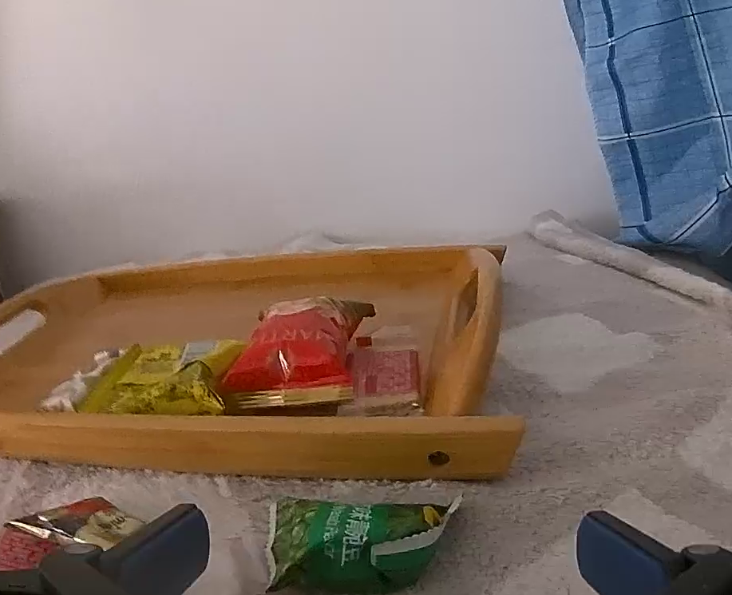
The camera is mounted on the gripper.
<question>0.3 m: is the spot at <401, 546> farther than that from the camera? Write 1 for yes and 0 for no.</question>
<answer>0</answer>
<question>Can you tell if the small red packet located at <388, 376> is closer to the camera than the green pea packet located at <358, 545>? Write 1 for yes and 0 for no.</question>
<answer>0</answer>
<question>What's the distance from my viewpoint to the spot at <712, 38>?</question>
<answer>0.473 m</answer>
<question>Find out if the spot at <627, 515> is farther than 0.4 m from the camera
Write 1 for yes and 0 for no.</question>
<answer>0</answer>
